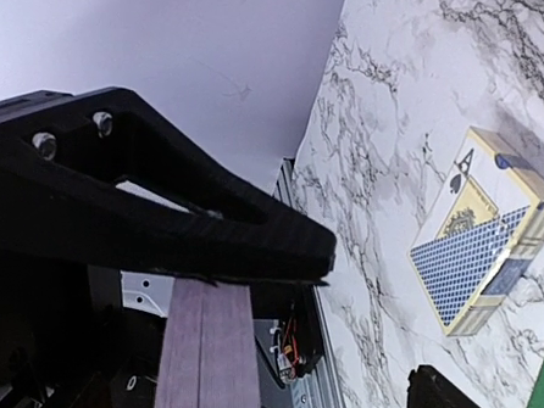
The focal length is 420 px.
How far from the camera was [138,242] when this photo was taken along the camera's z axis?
72 millimetres

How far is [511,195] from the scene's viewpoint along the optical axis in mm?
167

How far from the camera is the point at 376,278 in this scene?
12.84 inches

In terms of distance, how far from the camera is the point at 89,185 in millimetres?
72

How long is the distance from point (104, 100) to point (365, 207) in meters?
0.289

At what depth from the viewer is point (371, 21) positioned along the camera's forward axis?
36.8cm

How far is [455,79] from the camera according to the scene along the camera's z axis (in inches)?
9.56

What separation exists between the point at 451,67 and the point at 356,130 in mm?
148

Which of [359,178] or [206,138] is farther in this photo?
[206,138]

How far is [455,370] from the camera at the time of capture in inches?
8.46

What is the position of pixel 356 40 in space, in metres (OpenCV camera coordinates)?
(0.087, -0.165, 0.401)

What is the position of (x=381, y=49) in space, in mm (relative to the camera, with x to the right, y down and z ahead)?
(98, -136, 346)

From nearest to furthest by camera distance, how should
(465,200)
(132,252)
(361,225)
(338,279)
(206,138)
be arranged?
(132,252) → (465,200) → (361,225) → (338,279) → (206,138)

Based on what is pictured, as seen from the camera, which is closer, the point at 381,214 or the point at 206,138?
the point at 381,214

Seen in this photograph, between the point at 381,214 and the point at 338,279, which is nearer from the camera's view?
the point at 381,214

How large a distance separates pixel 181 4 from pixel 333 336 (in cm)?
41.6

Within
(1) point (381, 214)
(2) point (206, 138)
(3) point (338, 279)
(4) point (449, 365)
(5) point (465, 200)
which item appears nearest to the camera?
(5) point (465, 200)

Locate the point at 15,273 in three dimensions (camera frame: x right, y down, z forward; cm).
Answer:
(-6.5, 1.8, 9.2)

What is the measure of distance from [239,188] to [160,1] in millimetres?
455

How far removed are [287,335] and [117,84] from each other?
393 mm

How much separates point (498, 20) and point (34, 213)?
0.242 m

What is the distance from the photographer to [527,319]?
17.0cm

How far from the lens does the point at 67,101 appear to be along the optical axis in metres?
0.094
